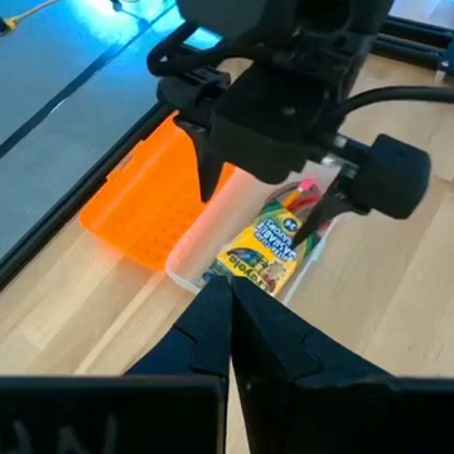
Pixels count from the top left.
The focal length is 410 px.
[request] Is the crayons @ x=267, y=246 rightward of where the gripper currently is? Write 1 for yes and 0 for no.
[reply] 1
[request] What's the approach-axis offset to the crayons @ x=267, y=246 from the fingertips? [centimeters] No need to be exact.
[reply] 30 centimeters in the pointing direction.
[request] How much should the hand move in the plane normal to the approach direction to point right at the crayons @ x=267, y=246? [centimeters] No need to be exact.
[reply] It's 7 centimeters right and 11 centimeters down.
